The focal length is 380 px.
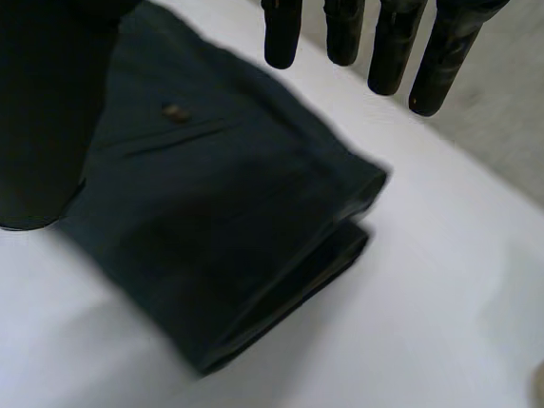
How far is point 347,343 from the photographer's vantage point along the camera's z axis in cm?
21.3

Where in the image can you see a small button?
(172, 112)

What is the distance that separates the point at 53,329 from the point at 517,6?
0.624 meters

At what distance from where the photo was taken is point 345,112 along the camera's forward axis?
1.574 ft

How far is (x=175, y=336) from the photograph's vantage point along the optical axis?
0.558ft

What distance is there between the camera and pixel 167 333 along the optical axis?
0.172 metres

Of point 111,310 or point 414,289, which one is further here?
point 414,289

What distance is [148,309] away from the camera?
176mm

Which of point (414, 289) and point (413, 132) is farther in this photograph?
point (413, 132)

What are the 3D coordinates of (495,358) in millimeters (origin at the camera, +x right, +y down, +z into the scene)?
(152, 105, 256)

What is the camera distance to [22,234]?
0.179m

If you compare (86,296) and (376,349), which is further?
(376,349)

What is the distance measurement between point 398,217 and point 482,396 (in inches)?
6.07

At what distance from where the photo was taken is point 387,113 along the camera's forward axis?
1.832 ft

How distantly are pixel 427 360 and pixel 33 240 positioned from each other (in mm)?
230

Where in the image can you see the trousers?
(225,229)

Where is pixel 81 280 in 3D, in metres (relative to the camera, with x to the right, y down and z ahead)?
(-0.090, 0.036, 0.176)

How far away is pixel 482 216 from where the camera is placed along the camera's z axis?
0.424 m

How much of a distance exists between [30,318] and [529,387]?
0.296 meters
